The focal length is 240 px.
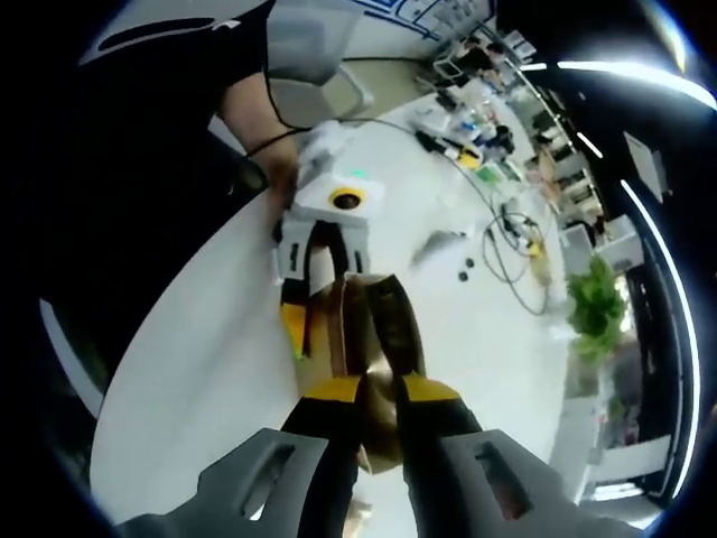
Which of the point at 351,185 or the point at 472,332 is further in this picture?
the point at 472,332

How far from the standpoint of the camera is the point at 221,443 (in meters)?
0.159

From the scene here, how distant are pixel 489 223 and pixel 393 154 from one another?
333 millimetres

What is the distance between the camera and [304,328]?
7.34 inches

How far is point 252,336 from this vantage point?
224 mm

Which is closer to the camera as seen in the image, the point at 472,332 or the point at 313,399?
the point at 313,399

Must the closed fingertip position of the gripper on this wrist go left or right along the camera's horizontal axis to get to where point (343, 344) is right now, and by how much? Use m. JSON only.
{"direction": "left", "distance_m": 0.029}

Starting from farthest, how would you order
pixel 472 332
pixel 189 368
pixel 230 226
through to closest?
pixel 472 332 → pixel 230 226 → pixel 189 368

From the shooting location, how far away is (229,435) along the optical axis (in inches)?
6.62

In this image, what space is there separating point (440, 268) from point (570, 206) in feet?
18.501

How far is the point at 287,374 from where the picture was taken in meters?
0.231

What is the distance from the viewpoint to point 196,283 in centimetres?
20.3

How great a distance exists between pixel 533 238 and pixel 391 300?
79.8 cm

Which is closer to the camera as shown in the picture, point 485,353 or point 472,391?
point 472,391

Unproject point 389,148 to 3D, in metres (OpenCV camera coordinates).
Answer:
(0.026, -0.258, 0.460)

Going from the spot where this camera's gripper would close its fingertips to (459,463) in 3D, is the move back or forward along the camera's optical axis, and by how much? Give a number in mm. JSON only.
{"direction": "back", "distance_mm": 82}

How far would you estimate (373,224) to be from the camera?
36.7cm

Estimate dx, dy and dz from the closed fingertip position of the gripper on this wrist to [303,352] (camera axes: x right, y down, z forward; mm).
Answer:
(-74, 15, 58)

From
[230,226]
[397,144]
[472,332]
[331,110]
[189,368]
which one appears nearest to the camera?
[189,368]

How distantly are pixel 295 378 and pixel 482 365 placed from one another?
35.9cm

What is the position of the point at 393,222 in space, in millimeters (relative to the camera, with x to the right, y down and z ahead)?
(28, -79, 394)

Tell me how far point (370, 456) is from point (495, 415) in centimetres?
45.7

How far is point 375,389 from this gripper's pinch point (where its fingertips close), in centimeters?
2.5

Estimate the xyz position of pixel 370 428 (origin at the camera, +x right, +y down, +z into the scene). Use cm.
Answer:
(-0.3, 7.7, 9.7)

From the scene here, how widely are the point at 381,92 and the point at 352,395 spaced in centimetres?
310.9

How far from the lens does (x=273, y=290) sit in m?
0.253

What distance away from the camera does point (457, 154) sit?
54.1 cm
